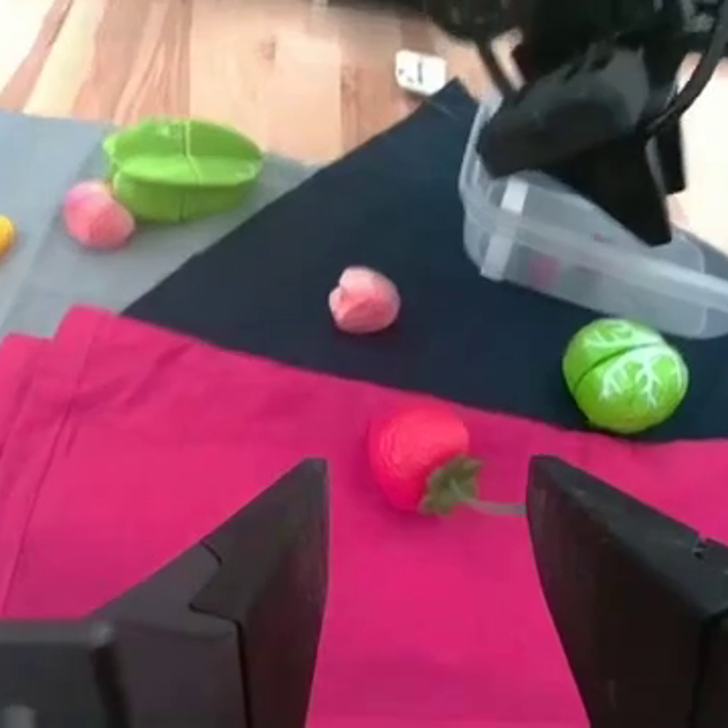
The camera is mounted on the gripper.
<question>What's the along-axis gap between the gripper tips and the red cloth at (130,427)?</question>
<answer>125 mm</answer>
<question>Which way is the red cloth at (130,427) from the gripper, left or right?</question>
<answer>left</answer>
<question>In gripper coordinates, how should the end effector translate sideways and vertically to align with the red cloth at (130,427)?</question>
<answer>left 100 mm and down 51 mm</answer>
